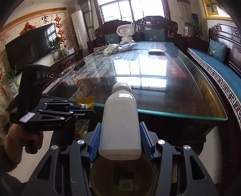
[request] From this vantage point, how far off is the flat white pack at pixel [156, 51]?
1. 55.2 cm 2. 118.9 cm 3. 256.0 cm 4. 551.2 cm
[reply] 1.
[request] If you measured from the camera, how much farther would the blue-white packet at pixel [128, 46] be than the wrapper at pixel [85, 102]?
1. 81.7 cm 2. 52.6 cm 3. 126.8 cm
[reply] 2.
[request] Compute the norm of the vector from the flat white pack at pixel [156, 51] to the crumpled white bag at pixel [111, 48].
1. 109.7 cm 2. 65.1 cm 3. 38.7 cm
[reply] 3.
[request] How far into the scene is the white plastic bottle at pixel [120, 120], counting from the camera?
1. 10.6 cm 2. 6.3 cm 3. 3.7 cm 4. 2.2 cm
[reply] 1.
